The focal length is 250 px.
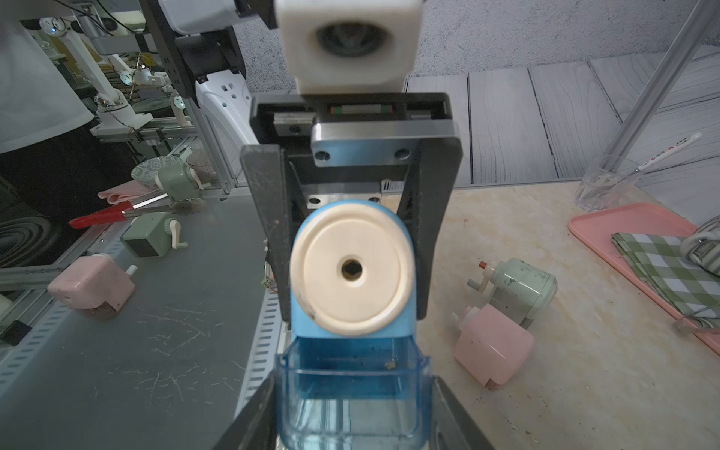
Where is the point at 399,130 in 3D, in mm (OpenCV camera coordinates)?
(18, -42, 104)

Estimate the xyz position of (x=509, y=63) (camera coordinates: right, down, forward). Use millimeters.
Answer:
(325, -347, 530)

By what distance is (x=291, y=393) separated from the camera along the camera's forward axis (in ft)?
0.273

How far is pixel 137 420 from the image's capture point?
0.310 metres

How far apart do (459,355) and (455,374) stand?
2.5cm

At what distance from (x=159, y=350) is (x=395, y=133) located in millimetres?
447

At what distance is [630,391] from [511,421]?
0.158 metres

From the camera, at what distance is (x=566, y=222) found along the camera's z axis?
50.7 cm

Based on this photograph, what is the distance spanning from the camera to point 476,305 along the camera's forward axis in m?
0.394

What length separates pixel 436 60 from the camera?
0.523 m

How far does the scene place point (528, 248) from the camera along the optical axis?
0.468 meters

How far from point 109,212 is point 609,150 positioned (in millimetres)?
1218

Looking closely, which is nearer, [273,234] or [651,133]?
[273,234]

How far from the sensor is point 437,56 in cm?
51.8

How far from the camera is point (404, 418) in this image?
81 mm

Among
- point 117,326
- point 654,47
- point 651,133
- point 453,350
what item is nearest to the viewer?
point 453,350

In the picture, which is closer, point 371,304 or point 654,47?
point 371,304

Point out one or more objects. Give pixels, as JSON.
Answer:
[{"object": "clear blue tray", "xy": [353, 392]}]
